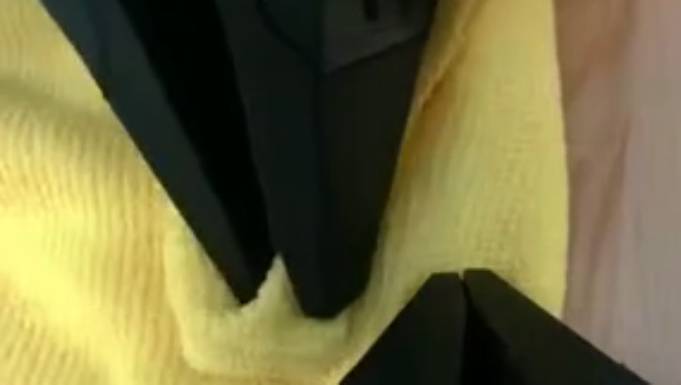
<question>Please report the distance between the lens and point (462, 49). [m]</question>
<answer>0.115 metres</answer>
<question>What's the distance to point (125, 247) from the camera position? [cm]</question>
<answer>12.0 centimetres</answer>
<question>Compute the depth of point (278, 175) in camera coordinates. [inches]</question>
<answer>3.8 inches</answer>
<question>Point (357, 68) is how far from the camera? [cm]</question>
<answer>8.9 centimetres</answer>
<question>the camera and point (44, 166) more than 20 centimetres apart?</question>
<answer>no</answer>
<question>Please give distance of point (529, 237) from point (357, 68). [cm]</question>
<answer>3.7 centimetres</answer>
